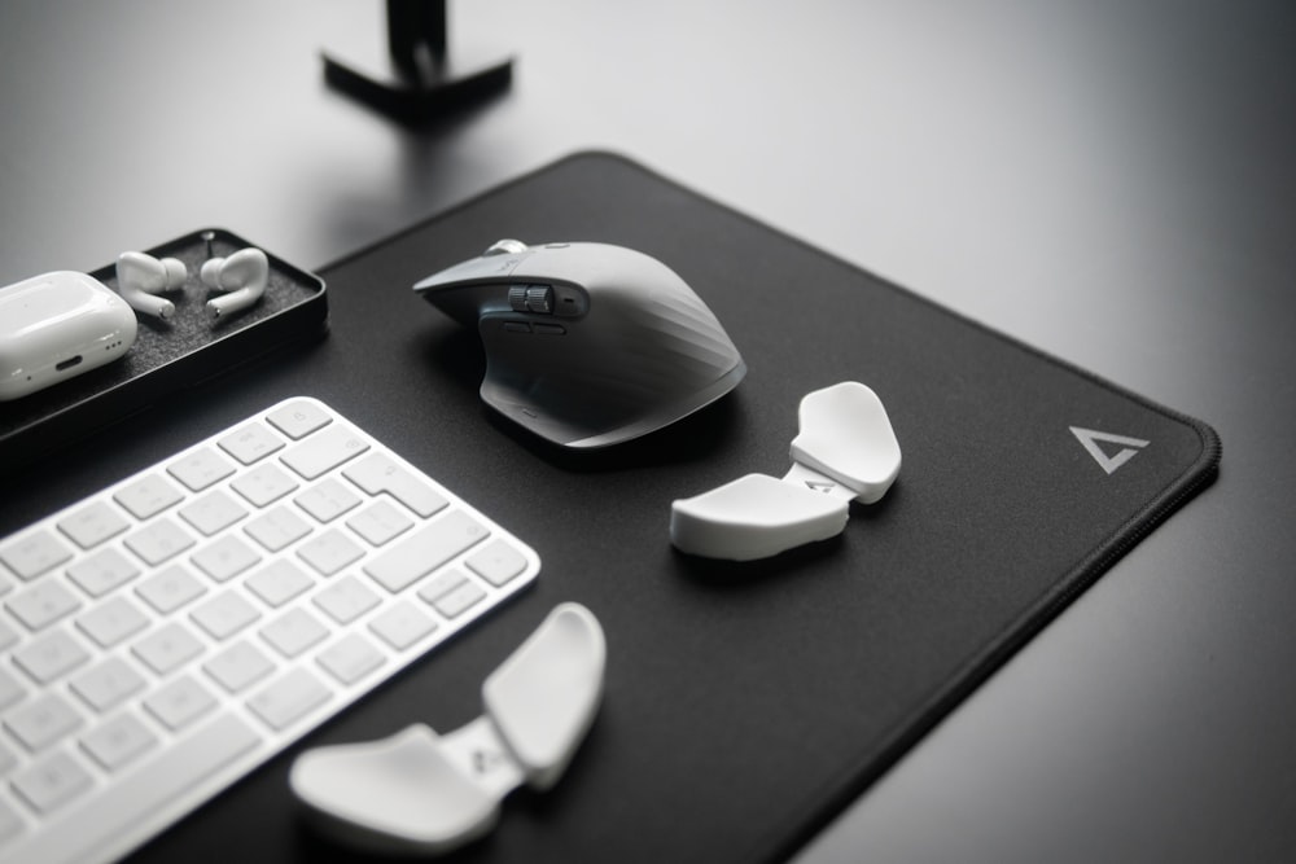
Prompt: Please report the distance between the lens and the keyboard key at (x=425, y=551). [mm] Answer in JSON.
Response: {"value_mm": 625}

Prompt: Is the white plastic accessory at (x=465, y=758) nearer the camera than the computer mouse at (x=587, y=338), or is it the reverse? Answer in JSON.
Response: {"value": "white plastic accessory"}

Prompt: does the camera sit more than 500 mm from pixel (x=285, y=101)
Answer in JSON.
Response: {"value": true}

